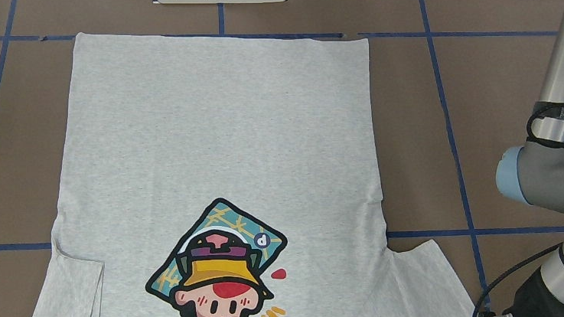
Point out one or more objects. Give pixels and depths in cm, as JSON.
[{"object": "grey cartoon print t-shirt", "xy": [222, 264], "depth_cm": 81.3}]
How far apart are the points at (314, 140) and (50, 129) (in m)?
0.45
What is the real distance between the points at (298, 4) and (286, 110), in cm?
24.4
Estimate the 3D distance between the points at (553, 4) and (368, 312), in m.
0.75
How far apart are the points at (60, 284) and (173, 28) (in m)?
0.51
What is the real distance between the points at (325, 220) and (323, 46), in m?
0.35
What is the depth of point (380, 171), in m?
0.89
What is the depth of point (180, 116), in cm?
92.1
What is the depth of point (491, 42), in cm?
102.3
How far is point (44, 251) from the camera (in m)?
0.81
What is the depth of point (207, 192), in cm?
86.2
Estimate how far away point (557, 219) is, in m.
0.88
